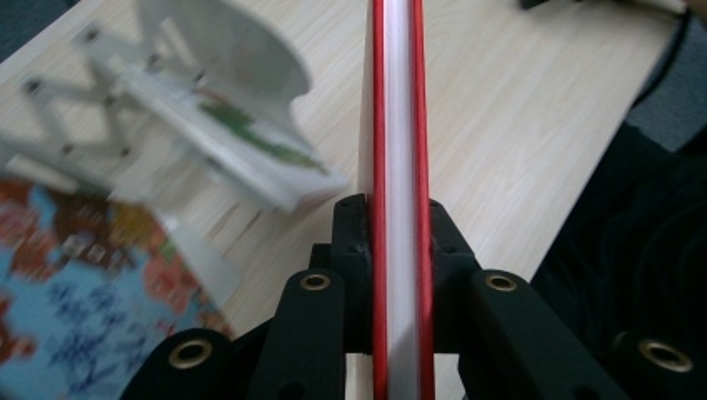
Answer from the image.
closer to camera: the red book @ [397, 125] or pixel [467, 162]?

red book @ [397, 125]

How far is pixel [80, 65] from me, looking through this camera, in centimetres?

40.5

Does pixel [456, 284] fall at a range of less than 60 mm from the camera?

No

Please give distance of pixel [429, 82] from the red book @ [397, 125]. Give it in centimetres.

36.5

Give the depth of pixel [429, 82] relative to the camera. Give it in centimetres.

42.2

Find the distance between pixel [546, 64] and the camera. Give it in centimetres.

43.8

